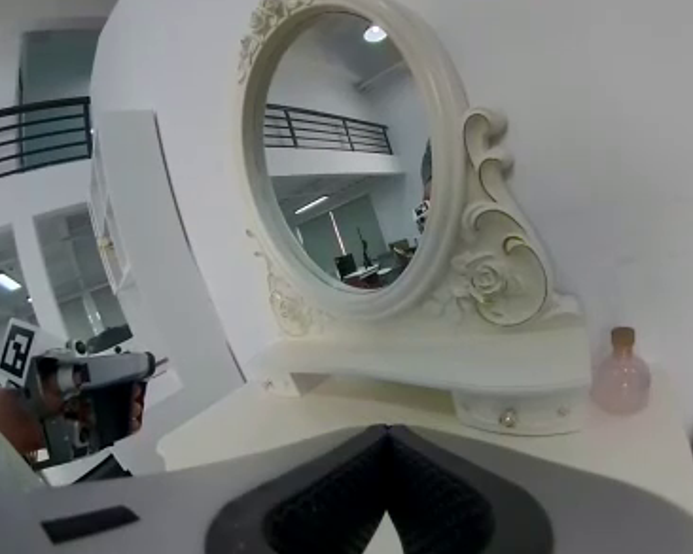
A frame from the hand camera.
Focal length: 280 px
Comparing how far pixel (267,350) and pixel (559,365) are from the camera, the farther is pixel (267,350).
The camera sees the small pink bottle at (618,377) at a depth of 25.0 centimeters.
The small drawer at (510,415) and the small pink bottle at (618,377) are 15.1 centimeters apart.
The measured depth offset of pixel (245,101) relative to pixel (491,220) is 25.0 centimeters.
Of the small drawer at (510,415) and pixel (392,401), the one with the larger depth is pixel (392,401).
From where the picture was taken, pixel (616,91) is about 21.6 centimeters away.
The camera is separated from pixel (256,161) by 68.1 centimeters.
